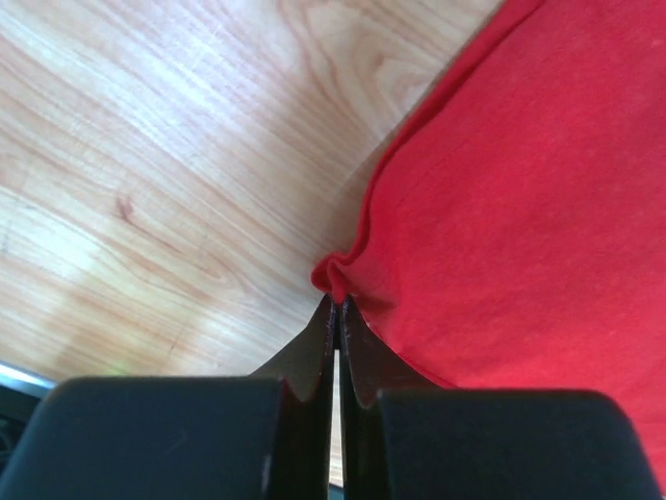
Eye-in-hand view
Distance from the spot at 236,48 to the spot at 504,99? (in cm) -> approximately 7.6 cm
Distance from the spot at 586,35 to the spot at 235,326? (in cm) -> approximately 14.5 cm
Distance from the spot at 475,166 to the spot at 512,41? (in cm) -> approximately 3.5 cm
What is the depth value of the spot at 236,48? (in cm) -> approximately 10.6 cm
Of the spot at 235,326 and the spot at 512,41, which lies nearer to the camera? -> the spot at 512,41
